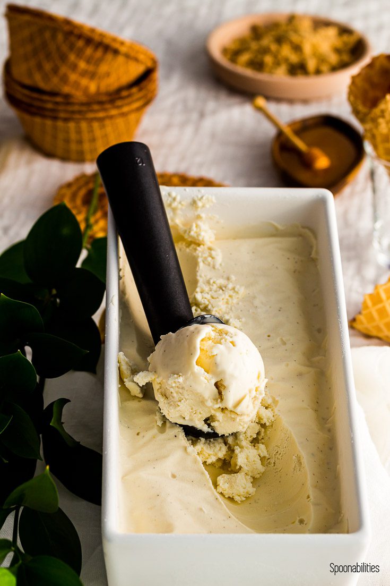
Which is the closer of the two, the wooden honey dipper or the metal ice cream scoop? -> metal ice cream scoop
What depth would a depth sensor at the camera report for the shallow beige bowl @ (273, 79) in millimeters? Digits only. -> 918
